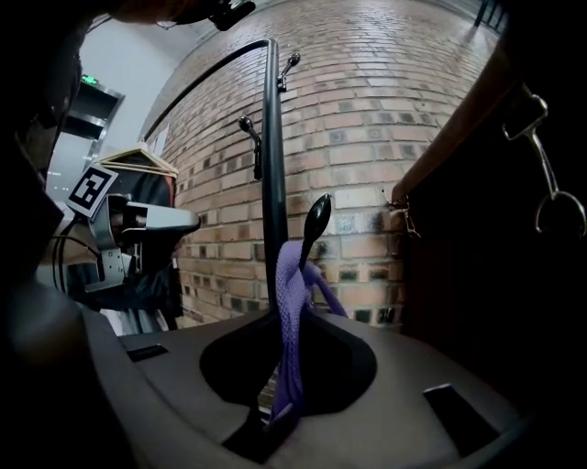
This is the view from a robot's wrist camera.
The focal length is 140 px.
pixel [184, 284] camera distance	20.7in
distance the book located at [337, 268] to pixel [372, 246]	book not visible
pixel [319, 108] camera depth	13.8in
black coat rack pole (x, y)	[272, 183]
